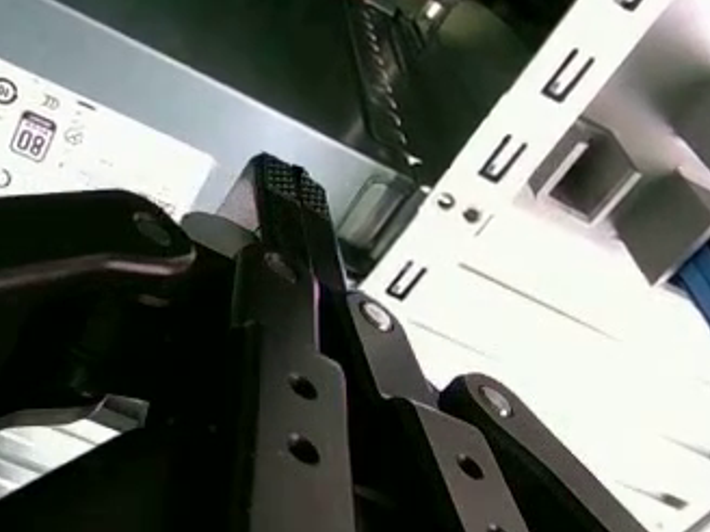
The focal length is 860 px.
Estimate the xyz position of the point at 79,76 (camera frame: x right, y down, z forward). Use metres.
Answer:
(-0.064, -0.044, 0.192)

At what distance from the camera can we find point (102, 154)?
203 mm

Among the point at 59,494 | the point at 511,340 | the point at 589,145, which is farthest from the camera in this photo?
the point at 511,340

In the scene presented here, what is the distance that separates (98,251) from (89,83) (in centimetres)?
10.4

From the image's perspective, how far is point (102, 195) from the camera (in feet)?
0.372

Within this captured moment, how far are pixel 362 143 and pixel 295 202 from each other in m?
0.068

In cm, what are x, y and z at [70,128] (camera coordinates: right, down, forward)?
(-6.8, -3.3, 19.8)

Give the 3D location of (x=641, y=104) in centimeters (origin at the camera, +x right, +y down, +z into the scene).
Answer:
(11.8, -6.8, 37.9)

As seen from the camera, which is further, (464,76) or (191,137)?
(464,76)

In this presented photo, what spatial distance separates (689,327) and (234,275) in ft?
1.251

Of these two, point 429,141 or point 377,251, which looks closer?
point 377,251

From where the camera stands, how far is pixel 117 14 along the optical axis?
0.195 m

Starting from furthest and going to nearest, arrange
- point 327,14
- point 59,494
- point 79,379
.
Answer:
point 327,14
point 79,379
point 59,494

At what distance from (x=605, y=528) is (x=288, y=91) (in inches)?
5.52

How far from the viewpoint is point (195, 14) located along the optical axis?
0.222 m

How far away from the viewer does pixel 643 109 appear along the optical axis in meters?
0.380

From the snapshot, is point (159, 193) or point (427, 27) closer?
point (159, 193)

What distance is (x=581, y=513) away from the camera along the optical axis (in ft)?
0.352

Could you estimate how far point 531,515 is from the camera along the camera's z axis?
0.110m

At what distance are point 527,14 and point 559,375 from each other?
30.4 centimetres

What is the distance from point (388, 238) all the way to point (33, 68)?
0.307 ft

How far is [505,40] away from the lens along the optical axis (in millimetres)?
223

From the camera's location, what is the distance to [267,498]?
7.4cm
